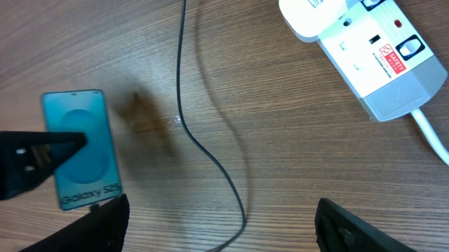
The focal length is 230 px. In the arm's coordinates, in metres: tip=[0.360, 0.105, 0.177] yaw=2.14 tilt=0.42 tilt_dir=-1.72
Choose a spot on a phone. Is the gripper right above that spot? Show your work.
Phone: at (75, 113)
Going straight down, the gripper lands at: (274, 131)
Offset right in the picture: about -0.238 m
Offset up in the picture: about 0.020 m
Picture right, in the arm's axes = (cos(yaw), sin(yaw)) = (cos(2.14), sin(2.14)) = (-0.539, 0.842)
Picture up, in the arm's axes = (-sin(yaw), cos(yaw)) = (-0.842, -0.539)
Move = offset right * picture right + offset up * picture up = -0.238 * (-0.539, 0.842) + 0.020 * (-0.842, -0.539) = (0.111, -0.211) m
New position = tip + move = (0.360, 0.105) + (0.111, -0.211) = (0.471, -0.106) m
Distance to move = sqrt(0.111^2 + (-0.211)^2) = 0.238 m
Lined up (within 0.02 m)? 0.238 >= 0.02, so no
